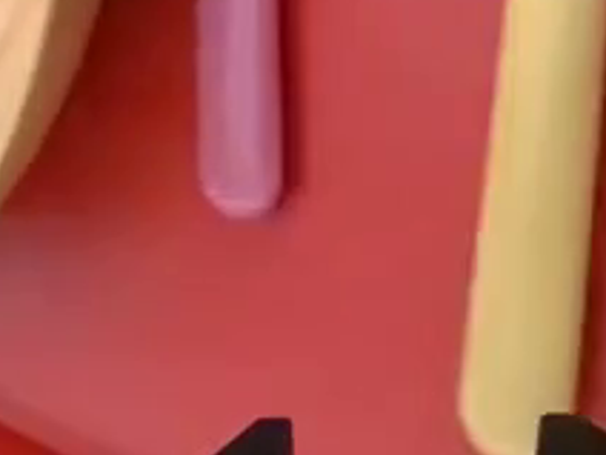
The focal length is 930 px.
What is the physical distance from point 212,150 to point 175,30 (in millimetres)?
28

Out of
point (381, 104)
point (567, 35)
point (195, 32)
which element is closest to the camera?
point (567, 35)

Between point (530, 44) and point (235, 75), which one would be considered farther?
point (235, 75)

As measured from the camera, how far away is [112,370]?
8.37 inches

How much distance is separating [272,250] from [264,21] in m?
0.043

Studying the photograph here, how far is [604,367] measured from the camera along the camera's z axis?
0.461 feet

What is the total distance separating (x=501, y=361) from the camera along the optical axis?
0.140 m

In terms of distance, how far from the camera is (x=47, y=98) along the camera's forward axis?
6.63 inches

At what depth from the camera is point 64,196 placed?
21.2 cm

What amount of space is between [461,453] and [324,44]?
0.075 m

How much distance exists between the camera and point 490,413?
143 mm

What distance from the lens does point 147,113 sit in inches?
7.52

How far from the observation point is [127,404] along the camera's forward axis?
0.695 feet

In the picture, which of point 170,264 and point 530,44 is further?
point 170,264

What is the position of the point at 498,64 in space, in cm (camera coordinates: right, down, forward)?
(2.8, -2.3, 13.3)

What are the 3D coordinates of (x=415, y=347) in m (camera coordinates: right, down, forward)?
(0.020, 0.021, 0.161)

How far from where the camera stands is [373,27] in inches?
6.12

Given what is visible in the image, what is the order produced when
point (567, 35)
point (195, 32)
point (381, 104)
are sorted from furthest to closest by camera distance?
point (195, 32) > point (381, 104) > point (567, 35)

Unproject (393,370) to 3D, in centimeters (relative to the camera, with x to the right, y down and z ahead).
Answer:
(1.6, 2.6, 16.5)

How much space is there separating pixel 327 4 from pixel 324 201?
0.034 metres

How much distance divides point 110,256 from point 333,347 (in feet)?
0.200

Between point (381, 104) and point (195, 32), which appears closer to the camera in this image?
point (381, 104)

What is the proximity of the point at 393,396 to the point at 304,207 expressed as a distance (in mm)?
38
